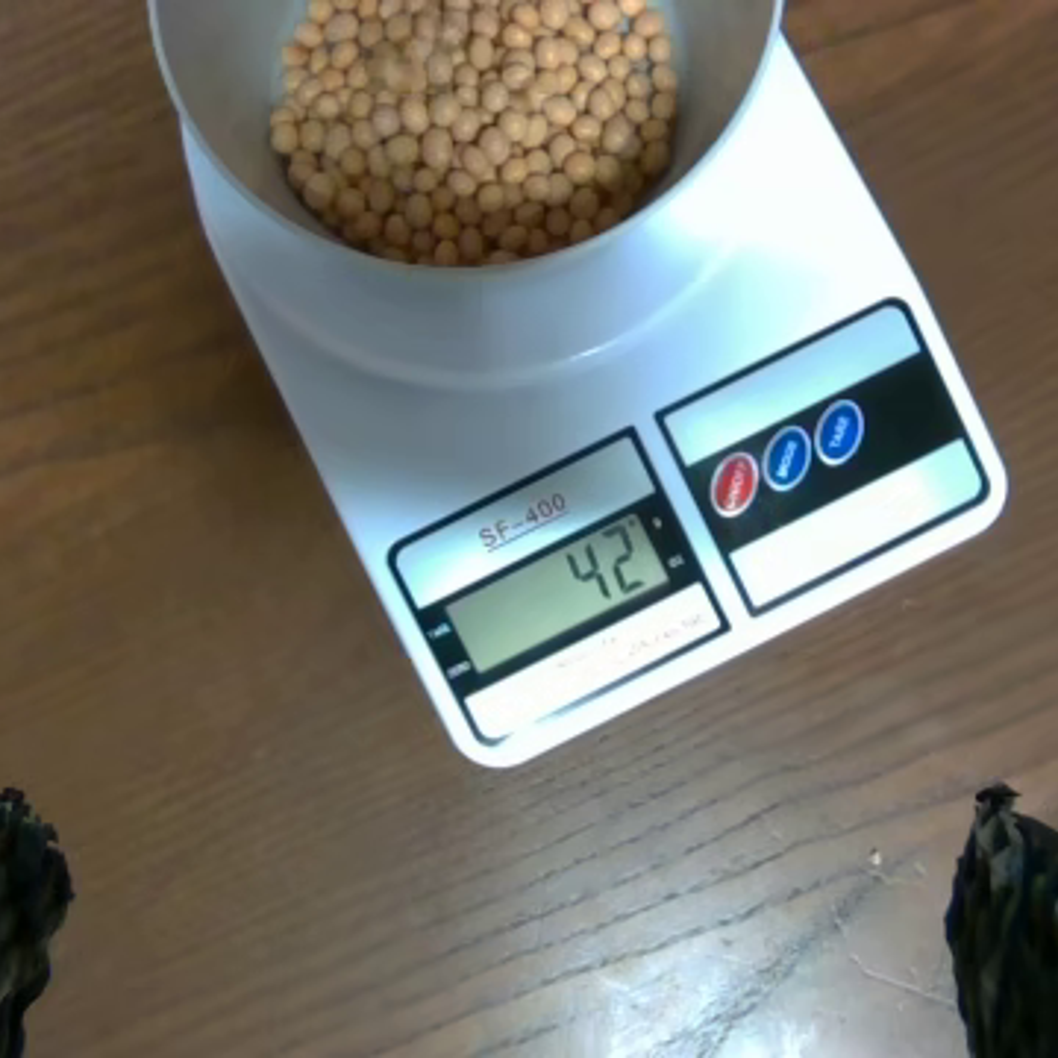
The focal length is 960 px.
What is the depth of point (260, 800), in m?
0.247
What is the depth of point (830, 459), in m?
0.232
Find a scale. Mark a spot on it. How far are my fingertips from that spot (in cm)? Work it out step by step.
Where the fingertips would meet: pixel (505, 869), depth ≈ 9.5 cm
Scale: pixel (595, 439), depth ≈ 23.1 cm
Forward = object depth - fingertip depth = 23.1 - 9.5 = 13.6 cm
Right of the fingertips ≈ 2.0 cm
Down from the fingertips ≈ -5.6 cm
Total distance = √(forward² + right² + down²) = √(13.6² + 2.0² + (-5.6)²) = 14.8 cm
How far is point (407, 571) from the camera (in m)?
0.230
